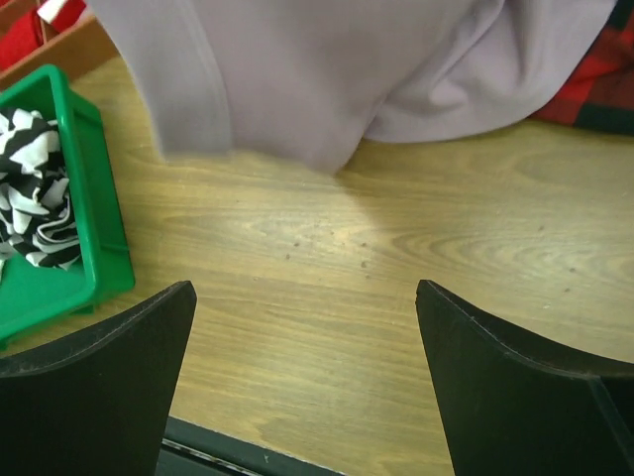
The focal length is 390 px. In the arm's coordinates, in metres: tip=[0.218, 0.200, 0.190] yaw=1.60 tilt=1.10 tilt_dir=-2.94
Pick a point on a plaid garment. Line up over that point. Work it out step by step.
Plaid garment: at (595, 99)
Where the gripper would land: (384, 305)
Error right in the picture ≈ 0.159 m
Error up in the picture ≈ 0.136 m
Picture right, in the arm's axes = (cos(yaw), sin(yaw)) = (cos(1.60), sin(1.60)) = (-0.029, 1.000)
Picture up, in the arm's axes = (-sin(yaw), cos(yaw)) = (-1.000, -0.029)
Move = error right · picture right + error up · picture up = 0.159 · (-0.029, 1.000) + 0.136 · (-1.000, -0.029) = (-0.141, 0.155) m
New position = tip + move = (0.218, 0.200) + (-0.141, 0.155) = (0.077, 0.355) m
Length of the move = √((-0.141)² + 0.155²) = 0.210 m
Lined up before moving (within 0.02 m)? 0.210 ≥ 0.02, so no
